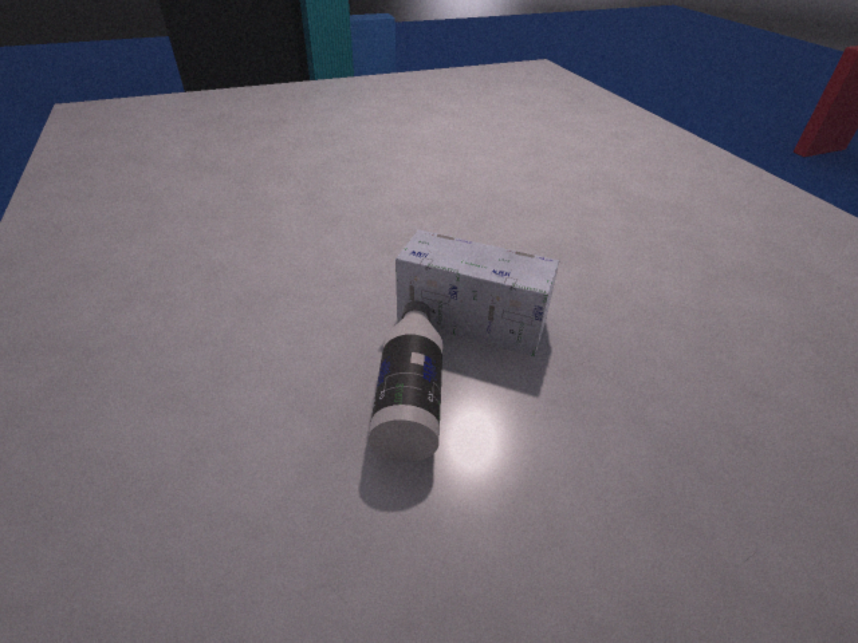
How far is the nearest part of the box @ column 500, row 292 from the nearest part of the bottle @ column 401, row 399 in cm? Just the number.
0.5
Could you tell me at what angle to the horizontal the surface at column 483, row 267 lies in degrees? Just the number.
0
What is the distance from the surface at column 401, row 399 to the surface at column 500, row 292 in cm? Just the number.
15.3
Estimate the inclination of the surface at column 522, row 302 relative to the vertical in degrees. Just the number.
0
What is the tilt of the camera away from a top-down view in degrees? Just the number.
49
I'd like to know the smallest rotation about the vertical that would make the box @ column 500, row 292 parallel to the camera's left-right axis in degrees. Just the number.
21
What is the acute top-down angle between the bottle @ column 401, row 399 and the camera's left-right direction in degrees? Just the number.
87
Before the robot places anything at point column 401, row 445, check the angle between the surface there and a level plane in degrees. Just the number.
90
